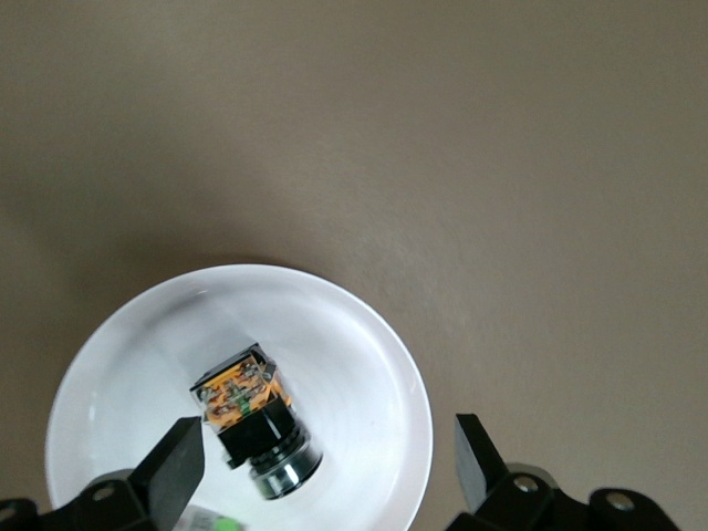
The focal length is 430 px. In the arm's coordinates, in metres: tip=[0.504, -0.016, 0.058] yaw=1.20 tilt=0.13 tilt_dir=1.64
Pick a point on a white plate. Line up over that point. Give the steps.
White plate: at (350, 373)
Spot straight below the gripper: (321, 374)
Error right in the image ~ 0.015 m
Error up in the image ~ 0.000 m
Image right, in the arm's axes = (cos(yaw), sin(yaw)) = (cos(1.20), sin(1.20)) = (0.362, 0.932)
Image up, in the arm's axes = (-sin(yaw), cos(yaw)) = (-0.932, 0.362)
Move = error right * image right + error up * image up = 0.015 * (0.362, 0.932) + 0.000 * (-0.932, 0.362) = (0.005, 0.014) m
New position = tip + move = (0.504, -0.016) + (0.005, 0.014) = (0.509, -0.002) m
Distance to move = sqrt(0.005**2 + 0.014**2) = 0.015 m
Lined up to begin with (within 0.02 m)? 0.015 < 0.02, so yes
